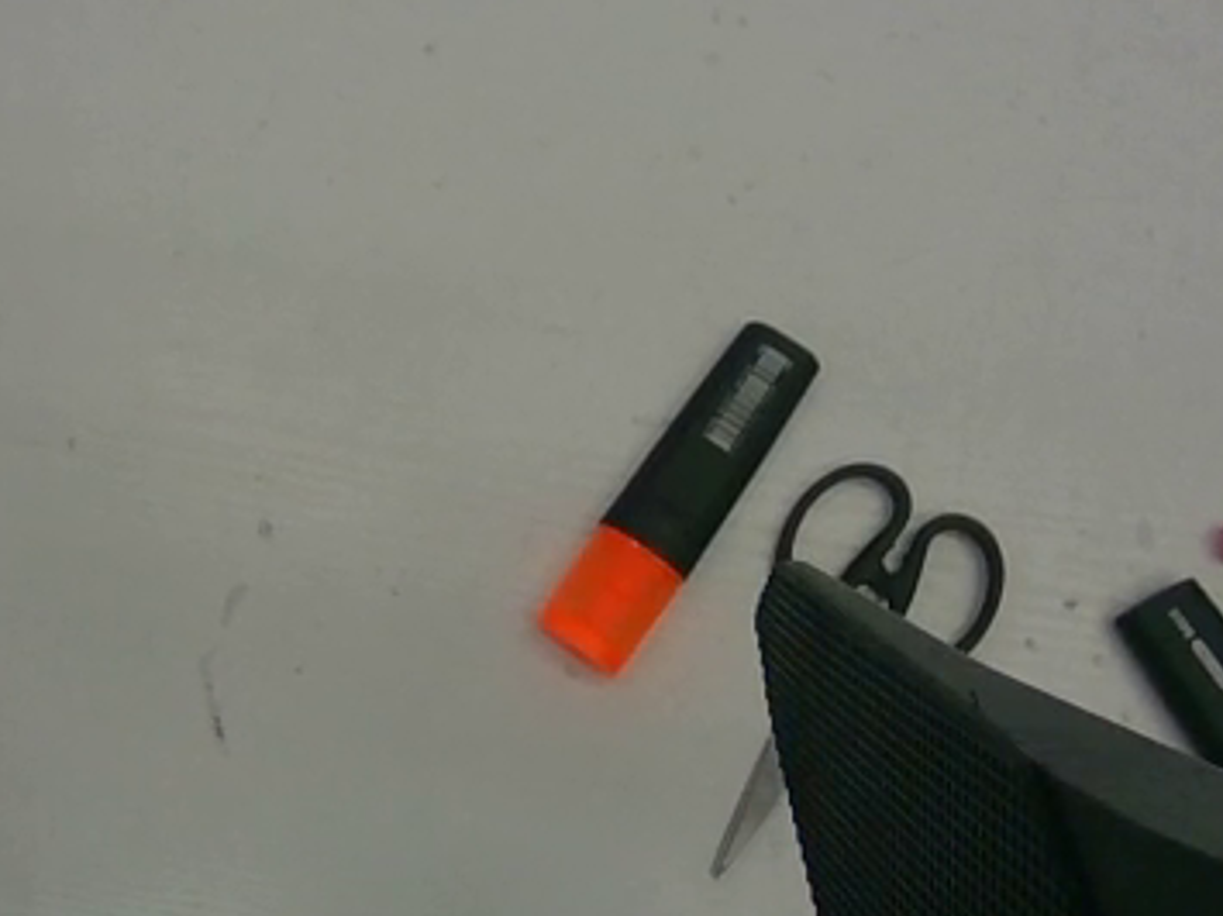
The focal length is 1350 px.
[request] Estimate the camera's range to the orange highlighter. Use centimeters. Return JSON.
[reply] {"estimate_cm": 35.1}
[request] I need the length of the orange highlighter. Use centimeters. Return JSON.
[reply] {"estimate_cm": 10.4}
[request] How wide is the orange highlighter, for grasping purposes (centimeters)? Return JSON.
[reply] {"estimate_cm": 2.5}
